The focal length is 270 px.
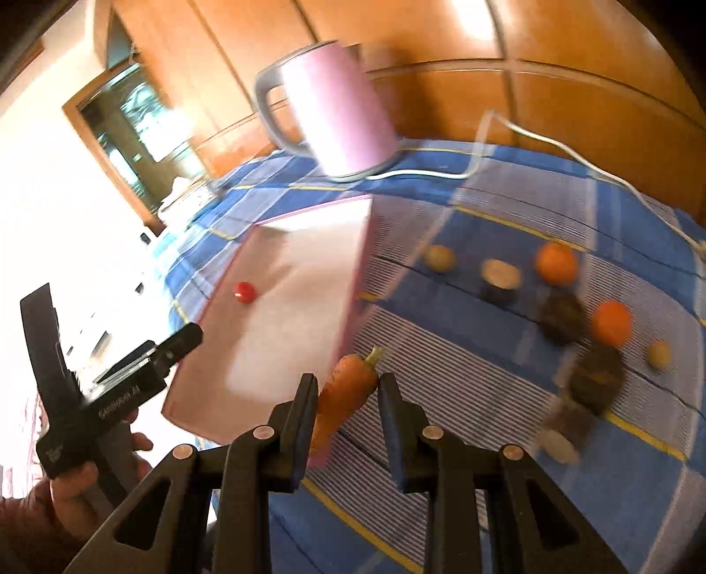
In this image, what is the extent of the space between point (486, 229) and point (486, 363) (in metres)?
0.148

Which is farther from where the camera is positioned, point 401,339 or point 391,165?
point 391,165

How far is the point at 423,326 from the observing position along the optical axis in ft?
0.695

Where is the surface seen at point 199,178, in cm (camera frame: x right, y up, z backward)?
(-41.7, 36.5, -61.6)

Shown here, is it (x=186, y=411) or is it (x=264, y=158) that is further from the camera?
(x=264, y=158)

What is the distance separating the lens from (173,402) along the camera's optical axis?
0.752 ft

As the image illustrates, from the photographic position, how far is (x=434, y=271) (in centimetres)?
24.0

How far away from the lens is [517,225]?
0.237m

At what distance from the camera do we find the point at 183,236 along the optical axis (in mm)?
615

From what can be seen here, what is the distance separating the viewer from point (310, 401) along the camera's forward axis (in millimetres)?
96

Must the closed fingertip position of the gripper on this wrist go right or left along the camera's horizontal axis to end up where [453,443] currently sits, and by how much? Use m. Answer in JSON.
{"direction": "right", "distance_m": 0.030}

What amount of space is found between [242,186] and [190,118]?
2.632 ft

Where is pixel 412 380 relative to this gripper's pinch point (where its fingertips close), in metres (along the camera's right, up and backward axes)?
(0.046, -0.015, -0.058)

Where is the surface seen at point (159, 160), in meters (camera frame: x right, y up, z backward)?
(-2.822, 2.228, -2.884)

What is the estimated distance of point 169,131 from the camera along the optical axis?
9.191ft

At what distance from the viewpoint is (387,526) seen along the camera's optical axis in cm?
12.9

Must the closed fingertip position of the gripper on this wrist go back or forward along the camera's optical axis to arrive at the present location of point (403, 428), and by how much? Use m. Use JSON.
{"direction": "back", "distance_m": 0.050}

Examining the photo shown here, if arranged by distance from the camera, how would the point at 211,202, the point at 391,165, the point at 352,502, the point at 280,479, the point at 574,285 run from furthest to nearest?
the point at 211,202, the point at 391,165, the point at 574,285, the point at 352,502, the point at 280,479

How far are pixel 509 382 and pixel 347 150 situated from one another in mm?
373

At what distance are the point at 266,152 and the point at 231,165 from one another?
372mm

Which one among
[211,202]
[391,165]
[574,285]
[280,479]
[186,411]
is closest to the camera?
[280,479]

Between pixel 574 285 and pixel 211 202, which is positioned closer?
pixel 574 285

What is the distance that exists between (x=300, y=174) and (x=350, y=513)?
1.881ft

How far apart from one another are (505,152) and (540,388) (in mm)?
358

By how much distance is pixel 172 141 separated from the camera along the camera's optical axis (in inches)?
114.12

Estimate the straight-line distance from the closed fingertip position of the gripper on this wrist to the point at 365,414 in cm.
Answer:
6.7

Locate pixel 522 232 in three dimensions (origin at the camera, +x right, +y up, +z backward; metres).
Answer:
(0.180, 0.079, -0.230)
